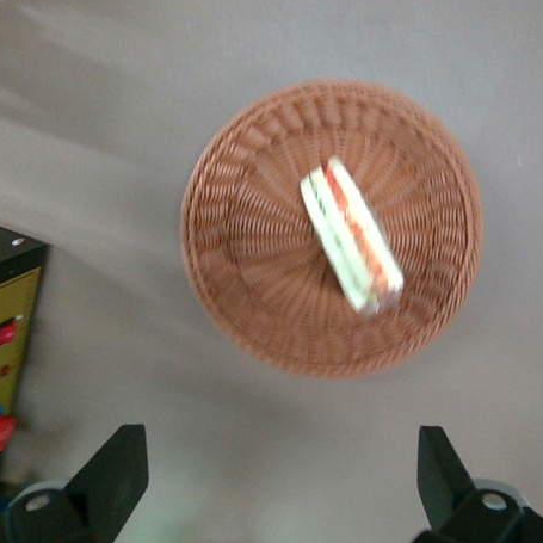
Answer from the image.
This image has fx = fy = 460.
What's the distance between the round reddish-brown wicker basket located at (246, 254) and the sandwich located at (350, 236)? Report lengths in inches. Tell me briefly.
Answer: Estimated: 5.4 in.
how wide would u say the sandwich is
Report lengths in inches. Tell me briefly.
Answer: Looks like 2.0 in.
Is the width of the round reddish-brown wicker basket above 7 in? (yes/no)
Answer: yes
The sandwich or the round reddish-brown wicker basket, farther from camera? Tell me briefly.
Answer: Probably the round reddish-brown wicker basket.
